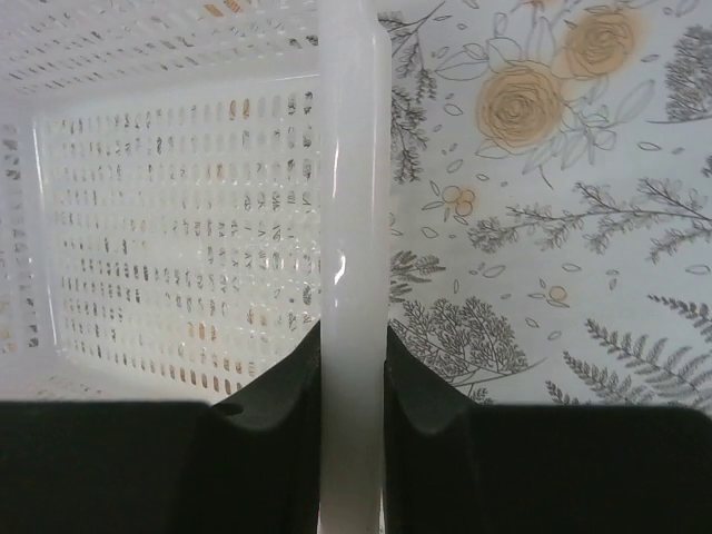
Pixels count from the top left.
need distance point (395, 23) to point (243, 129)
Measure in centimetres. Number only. 10.5
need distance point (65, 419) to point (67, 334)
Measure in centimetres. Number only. 38.1
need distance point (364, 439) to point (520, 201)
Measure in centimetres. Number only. 15.1
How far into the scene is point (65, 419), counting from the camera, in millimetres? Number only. 34
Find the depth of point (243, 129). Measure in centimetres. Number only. 26.2
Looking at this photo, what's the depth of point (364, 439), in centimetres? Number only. 11.1
